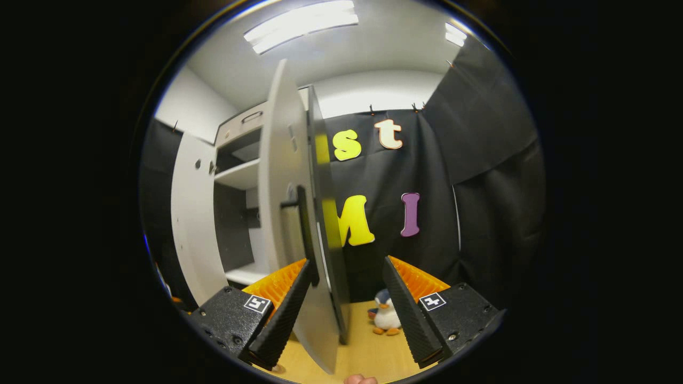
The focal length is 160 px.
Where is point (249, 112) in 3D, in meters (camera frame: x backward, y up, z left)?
(-0.515, 0.488, 0.429)

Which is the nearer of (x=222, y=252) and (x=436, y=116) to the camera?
(x=222, y=252)

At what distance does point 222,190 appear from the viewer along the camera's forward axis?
0.565 m

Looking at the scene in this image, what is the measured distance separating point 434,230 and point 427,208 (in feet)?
0.535

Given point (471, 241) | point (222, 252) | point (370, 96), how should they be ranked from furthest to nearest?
point (370, 96) > point (471, 241) > point (222, 252)

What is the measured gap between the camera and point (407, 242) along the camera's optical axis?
84.5 centimetres

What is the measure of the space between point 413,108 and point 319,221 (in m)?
1.255

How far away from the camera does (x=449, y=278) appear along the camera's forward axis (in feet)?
2.583

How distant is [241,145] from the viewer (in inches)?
22.72

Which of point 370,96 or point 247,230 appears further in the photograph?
point 370,96

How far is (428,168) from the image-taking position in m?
0.872

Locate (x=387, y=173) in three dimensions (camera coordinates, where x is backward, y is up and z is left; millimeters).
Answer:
(-884, 206, -261)

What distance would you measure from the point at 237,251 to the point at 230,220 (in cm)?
16.4

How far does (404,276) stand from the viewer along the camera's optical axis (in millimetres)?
110

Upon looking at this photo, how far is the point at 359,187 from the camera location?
89.4 centimetres

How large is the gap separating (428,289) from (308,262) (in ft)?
0.368

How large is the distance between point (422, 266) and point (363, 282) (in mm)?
375

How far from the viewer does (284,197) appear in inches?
8.38

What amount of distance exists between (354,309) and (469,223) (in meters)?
0.852

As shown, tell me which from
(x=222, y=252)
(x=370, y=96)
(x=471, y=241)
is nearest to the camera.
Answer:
(x=222, y=252)

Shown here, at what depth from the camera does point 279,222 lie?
18.4 cm

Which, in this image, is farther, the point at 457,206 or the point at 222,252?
the point at 457,206

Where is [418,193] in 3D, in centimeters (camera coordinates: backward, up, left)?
(-86.7, 7.6, -44.4)
